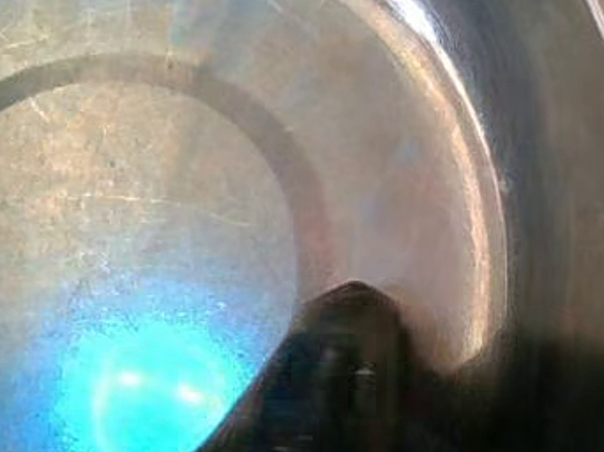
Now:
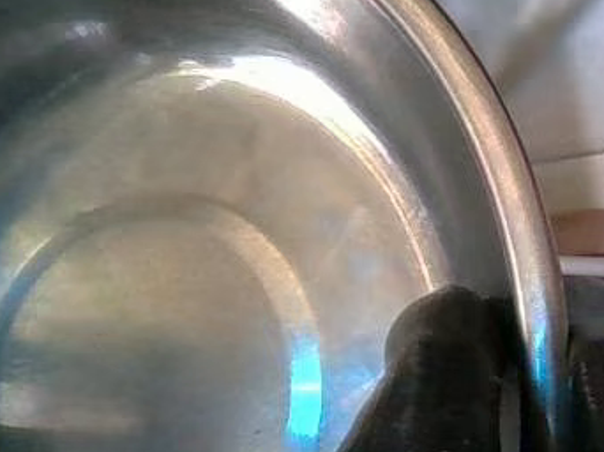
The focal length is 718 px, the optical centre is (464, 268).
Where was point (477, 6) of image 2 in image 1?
out of view
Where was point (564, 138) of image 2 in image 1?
out of view
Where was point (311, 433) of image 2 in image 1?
hidden
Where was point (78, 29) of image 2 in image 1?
out of view
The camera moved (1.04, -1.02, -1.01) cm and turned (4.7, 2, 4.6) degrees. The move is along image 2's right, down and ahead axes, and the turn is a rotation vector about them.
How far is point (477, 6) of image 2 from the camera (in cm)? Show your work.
In image 1: out of view, so can't triangulate
Estimated depth ~ 40.3 cm
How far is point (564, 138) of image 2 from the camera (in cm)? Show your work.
In image 1: out of view, so can't triangulate
Estimated depth ~ 42.2 cm
